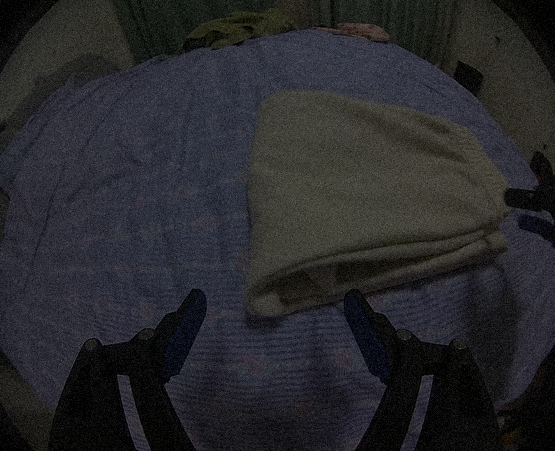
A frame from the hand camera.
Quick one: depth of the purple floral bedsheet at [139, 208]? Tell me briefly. 0.263 metres from the camera.
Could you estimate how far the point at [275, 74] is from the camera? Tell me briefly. About 0.375 metres from the camera.
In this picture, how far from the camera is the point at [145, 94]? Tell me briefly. Looks like 0.459 metres.
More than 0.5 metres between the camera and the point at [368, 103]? no
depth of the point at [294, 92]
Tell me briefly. Approximately 0.234 metres.
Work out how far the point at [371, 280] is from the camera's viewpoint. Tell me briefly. 0.167 metres.
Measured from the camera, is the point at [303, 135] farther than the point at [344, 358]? yes
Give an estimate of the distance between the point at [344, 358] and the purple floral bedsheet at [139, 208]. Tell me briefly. Just about 0.314 metres.
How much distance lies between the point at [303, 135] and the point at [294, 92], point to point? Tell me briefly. approx 0.079 metres
